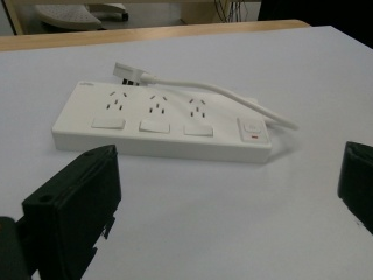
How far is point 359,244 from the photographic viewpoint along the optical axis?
0.21 m

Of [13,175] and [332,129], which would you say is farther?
[332,129]

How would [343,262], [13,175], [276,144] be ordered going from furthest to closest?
1. [276,144]
2. [13,175]
3. [343,262]

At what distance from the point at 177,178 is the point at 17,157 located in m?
0.15

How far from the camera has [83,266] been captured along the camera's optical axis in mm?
72

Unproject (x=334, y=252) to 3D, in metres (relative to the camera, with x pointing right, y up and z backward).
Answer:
(0.125, -0.096, -0.205)

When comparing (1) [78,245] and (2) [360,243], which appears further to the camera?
(2) [360,243]

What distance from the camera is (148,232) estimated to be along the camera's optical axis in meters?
0.20

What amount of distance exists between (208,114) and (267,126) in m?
0.09

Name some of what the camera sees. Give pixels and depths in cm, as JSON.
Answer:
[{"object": "plug", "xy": [129, 72], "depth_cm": 30.0}, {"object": "bigger switch", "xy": [250, 129], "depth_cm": 26.5}]

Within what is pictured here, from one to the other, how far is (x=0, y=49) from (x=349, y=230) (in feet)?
1.73

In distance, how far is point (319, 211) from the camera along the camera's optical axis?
0.765 feet

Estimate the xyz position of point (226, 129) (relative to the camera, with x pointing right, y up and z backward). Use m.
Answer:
(0.043, 0.010, -0.264)

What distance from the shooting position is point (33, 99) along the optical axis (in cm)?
30.4

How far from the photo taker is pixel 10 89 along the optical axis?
0.31 m

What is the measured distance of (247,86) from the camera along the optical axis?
1.237 feet

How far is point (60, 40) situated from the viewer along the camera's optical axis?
45.4 cm

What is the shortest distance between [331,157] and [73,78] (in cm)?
33.9
